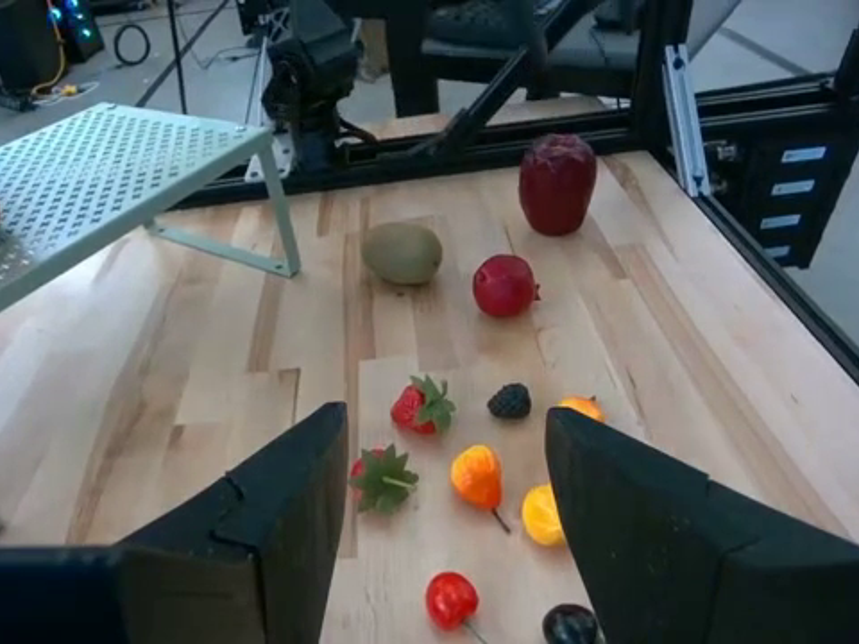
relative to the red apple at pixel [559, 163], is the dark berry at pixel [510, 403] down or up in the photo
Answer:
Down
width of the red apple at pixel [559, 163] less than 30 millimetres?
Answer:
No
